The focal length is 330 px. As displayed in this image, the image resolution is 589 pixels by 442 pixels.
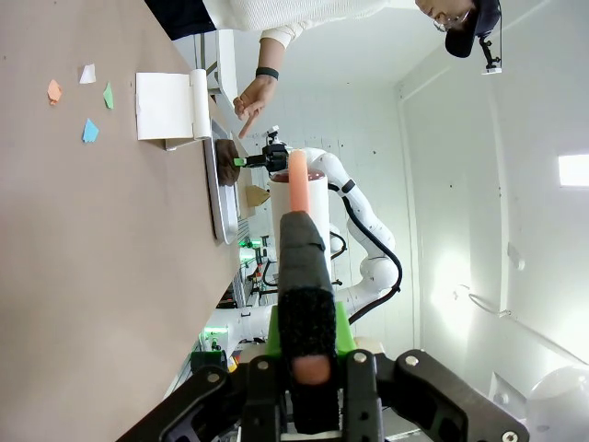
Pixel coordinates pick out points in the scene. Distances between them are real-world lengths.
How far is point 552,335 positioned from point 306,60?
11.775 feet

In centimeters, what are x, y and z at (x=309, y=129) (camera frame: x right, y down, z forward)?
(11.6, -146.7, 431.3)

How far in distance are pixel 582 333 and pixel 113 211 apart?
7.525 feet

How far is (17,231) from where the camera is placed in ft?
0.588

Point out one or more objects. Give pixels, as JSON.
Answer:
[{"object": "white roller", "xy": [300, 197]}]

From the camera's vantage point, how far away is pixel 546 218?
1.793 m

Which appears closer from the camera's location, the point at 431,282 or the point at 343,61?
the point at 343,61

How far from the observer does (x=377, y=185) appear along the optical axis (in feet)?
14.206

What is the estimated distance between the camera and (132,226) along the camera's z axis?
388 millimetres

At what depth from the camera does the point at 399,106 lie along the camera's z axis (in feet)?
13.713

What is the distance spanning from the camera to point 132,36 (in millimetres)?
375

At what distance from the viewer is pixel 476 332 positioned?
278.4 cm

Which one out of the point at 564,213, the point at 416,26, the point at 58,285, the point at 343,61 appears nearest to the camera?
the point at 58,285

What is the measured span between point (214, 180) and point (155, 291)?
0.487 metres

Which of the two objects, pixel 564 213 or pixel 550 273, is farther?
pixel 550 273

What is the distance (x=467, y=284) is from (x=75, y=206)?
3.304m

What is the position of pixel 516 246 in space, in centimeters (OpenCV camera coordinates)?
(163.0, 6.0, 215.2)

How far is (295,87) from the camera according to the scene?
13.834 ft
